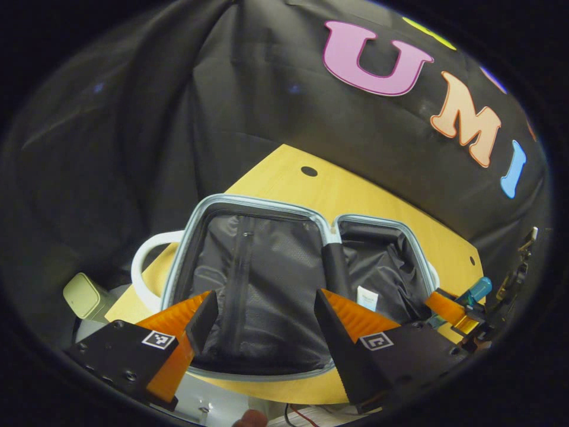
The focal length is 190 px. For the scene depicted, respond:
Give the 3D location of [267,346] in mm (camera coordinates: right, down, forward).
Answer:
(-17, 189, 182)

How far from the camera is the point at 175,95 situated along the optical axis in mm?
430

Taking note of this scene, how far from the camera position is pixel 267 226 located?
321 millimetres

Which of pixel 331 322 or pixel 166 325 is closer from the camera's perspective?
pixel 166 325

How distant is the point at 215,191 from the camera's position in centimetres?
90.5

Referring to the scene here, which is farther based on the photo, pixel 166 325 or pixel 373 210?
pixel 373 210

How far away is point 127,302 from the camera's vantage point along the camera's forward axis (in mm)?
176

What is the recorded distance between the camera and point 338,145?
0.58m

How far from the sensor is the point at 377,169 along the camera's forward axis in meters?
0.59

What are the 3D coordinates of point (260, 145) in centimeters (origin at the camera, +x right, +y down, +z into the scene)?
(-8.9, -29.9, 68.8)

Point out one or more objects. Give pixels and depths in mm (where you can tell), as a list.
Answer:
- small white tube (367,298): 293 mm
- pale green box (88,295)
- wooden table (345,190): 576 mm
- blue bottle (478,290)
- suitcase (269,285): 246 mm

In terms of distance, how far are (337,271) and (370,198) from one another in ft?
1.32

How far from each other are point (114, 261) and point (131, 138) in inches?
23.92

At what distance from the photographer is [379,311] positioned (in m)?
0.28

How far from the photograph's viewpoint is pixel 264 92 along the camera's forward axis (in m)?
0.52

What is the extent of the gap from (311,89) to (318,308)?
621 millimetres

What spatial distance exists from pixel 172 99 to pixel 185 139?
210 millimetres

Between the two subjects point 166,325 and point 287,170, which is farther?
point 287,170
